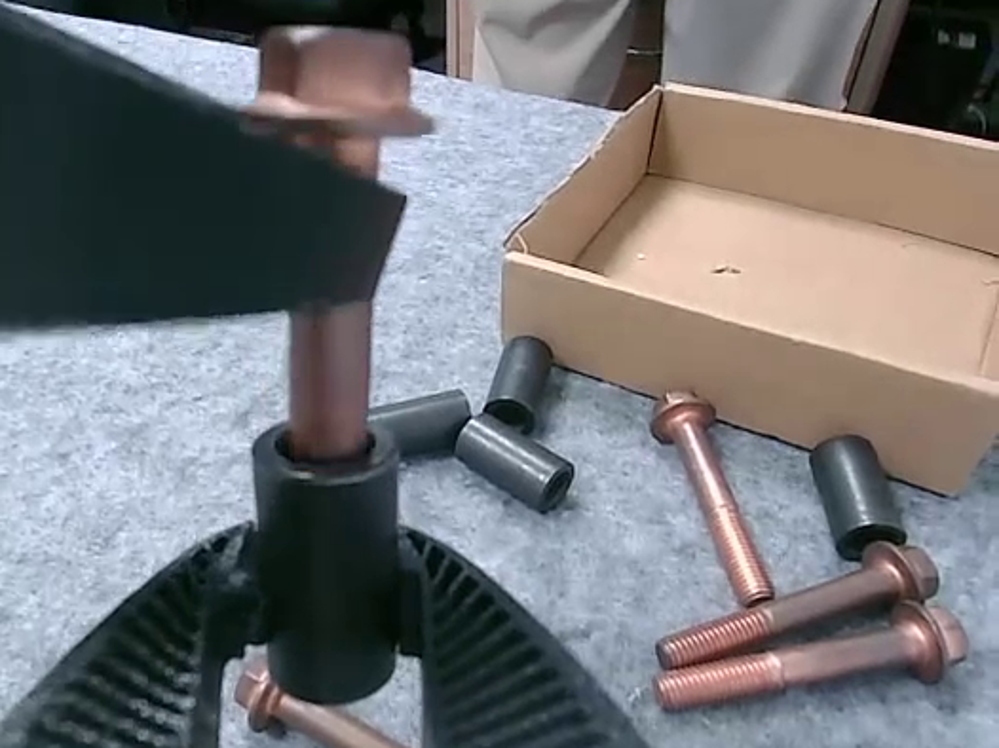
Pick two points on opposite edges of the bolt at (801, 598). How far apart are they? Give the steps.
True span ≈ 6.8 cm
Edges: (663, 638), (932, 562)
Span in the image = √((932 − 663)² + (638 − 562)²) = 280 px
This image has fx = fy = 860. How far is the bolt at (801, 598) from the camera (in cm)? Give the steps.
Depth = focal length × true span / span in the image = 860 × 6.8 / 280 = 20.9 cm
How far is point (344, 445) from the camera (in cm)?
11.4
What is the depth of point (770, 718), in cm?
20.5
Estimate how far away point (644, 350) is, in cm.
27.9
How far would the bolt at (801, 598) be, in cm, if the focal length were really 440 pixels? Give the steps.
Depth = focal length × true span / span in the image = 440 × 6.8 / 280 = 10.7 cm
